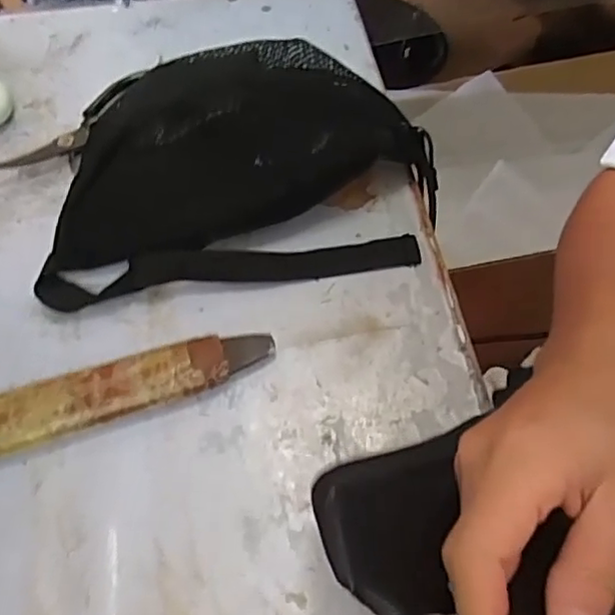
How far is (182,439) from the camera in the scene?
394mm

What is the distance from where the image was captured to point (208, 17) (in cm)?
59.6

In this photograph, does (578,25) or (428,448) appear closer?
(428,448)

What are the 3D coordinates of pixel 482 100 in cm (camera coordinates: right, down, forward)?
(26.5, -31.3, 91.5)

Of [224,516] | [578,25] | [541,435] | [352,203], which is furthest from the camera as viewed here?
[578,25]

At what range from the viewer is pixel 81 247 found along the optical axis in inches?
17.44

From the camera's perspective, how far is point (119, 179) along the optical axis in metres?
0.438

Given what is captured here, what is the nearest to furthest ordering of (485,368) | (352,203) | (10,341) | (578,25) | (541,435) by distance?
(541,435) < (10,341) < (352,203) < (485,368) < (578,25)

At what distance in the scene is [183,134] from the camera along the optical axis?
432mm

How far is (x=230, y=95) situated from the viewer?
426mm

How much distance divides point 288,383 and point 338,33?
353 mm

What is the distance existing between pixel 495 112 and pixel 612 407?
789 millimetres

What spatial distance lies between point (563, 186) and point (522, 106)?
0.559 feet

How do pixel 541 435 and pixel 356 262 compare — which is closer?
pixel 541 435

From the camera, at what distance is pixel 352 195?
470 mm

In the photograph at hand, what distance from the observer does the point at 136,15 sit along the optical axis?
589 mm

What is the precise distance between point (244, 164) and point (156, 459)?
0.206m

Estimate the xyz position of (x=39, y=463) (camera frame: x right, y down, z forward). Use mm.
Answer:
(-160, 92, 389)

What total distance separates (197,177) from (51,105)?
0.197m

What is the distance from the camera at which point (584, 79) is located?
935 mm

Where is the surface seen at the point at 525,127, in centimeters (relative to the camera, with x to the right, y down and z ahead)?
(35.6, -29.5, 99.3)

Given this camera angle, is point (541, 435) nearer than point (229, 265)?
Yes

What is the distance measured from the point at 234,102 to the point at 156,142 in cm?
6.2
